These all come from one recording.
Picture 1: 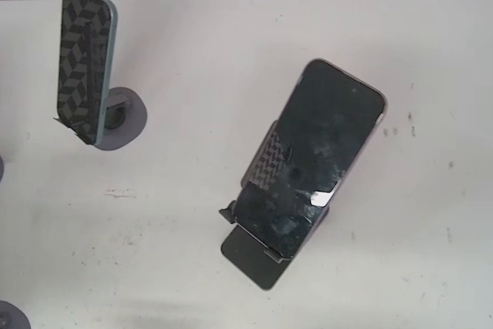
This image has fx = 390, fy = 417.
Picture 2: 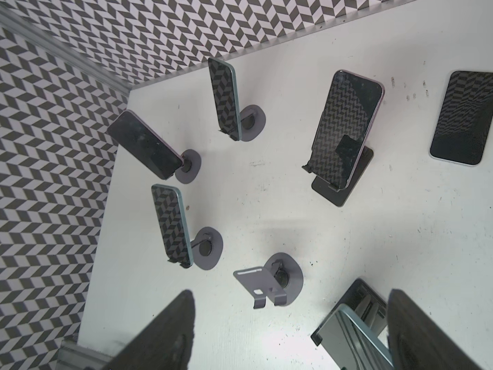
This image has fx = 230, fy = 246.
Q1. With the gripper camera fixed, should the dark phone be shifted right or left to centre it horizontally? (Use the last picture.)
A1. left

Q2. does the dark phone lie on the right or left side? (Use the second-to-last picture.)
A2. right

